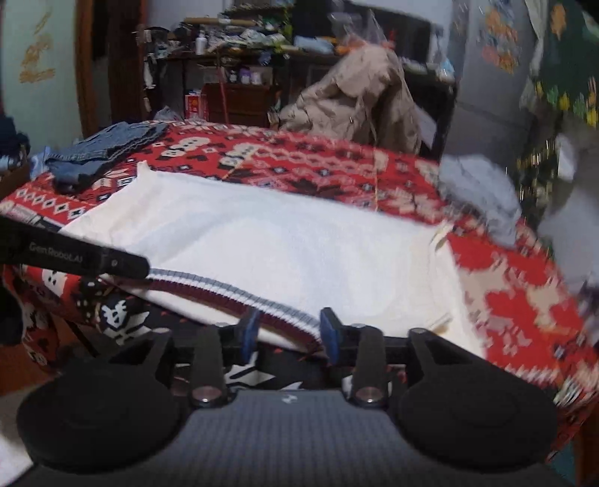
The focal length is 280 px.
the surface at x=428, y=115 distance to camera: 133cm
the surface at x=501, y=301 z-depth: 23cm
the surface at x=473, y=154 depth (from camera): 125cm
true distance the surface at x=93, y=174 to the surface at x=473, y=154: 167cm
